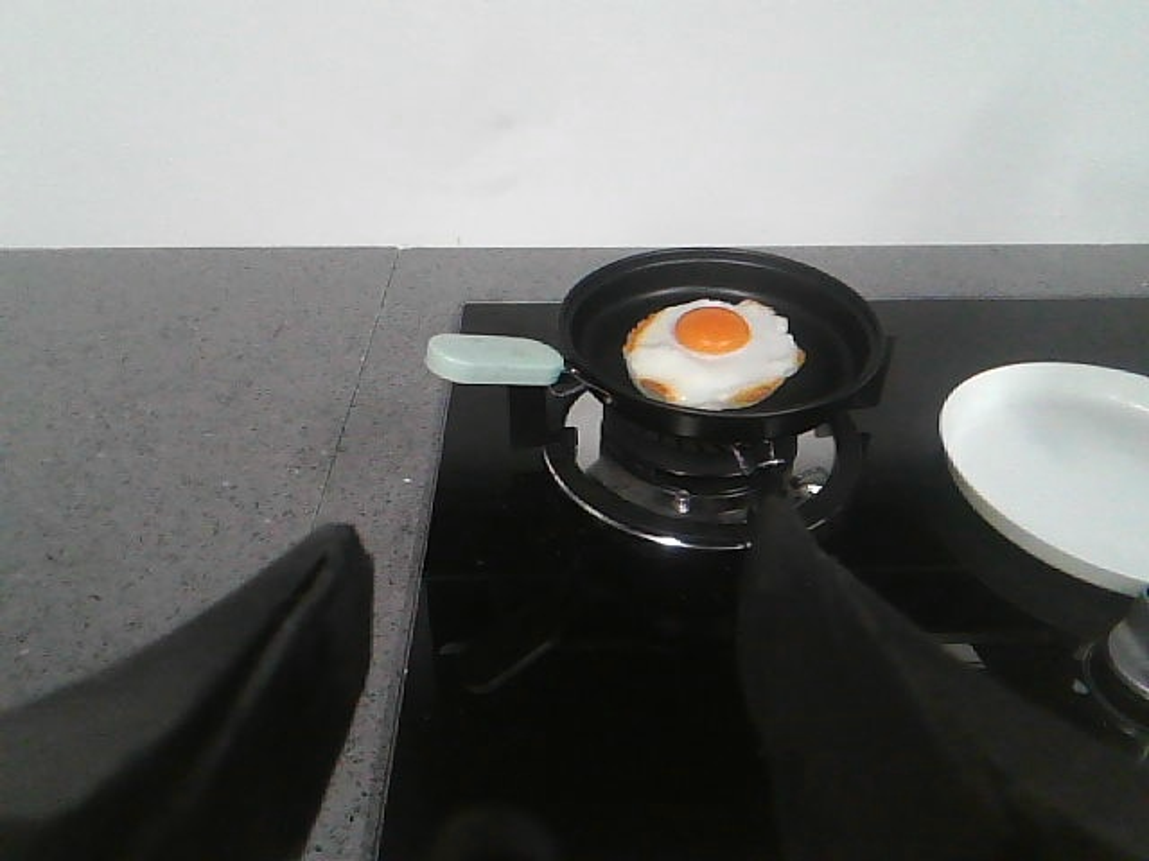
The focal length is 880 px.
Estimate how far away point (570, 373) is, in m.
0.446
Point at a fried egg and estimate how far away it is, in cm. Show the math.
Pixel: (704, 354)
Endpoints: (623, 355), (803, 355)
Size in pixels = 803 - 623 = 180 px
True size ≈ 9.2 cm
Depth = focal length * true size / size in pixels = 880 * 9.2 / 180 = 45.0 cm
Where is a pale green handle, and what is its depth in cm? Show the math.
Pixel: (489, 359)
Endpoints: (426, 357), (564, 362)
Size in pixels = sqrt((564 - 426)^2 + (362 - 357)^2) = 138 px
True size ≈ 6.3 cm
Depth = focal length * true size / size in pixels = 880 * 6.3 / 138 = 40.2 cm
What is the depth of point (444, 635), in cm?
39.5
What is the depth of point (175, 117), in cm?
65.3
